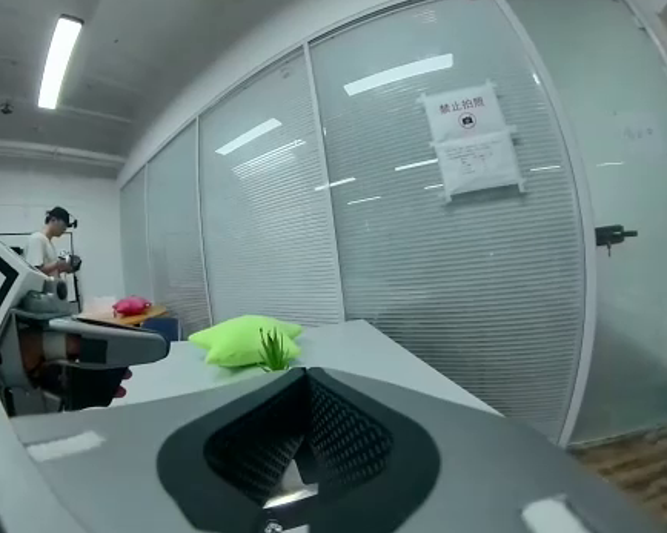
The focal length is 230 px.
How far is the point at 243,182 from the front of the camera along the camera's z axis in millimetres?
1320

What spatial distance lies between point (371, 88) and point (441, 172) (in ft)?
1.77

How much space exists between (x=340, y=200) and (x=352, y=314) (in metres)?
0.54

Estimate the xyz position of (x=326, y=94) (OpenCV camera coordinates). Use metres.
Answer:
(-0.022, -0.895, 1.042)

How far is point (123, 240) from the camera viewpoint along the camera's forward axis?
2290 millimetres

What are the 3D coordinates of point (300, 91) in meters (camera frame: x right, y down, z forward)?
(-0.170, -0.983, 1.106)

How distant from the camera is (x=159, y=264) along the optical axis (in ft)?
6.12

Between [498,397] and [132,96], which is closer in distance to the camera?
[498,397]

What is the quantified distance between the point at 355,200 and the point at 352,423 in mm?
1037

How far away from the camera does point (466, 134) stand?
80.5 cm

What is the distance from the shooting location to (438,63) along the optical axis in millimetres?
802

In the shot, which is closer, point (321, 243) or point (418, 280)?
point (418, 280)

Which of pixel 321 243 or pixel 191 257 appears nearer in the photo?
pixel 321 243

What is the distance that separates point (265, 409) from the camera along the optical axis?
7.8cm

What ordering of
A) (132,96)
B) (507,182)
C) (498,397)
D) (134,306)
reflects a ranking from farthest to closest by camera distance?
(132,96) → (134,306) → (498,397) → (507,182)

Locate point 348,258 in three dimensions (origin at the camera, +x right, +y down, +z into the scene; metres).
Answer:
(0.069, -0.036, 1.087)

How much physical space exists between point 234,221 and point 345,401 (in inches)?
58.28

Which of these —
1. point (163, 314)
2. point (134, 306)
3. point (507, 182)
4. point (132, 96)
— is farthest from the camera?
point (132, 96)

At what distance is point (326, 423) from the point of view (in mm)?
88

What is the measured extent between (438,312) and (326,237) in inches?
23.96

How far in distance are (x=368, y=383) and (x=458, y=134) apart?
3.467 ft

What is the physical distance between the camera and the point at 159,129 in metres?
1.77

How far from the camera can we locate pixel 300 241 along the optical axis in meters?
1.18
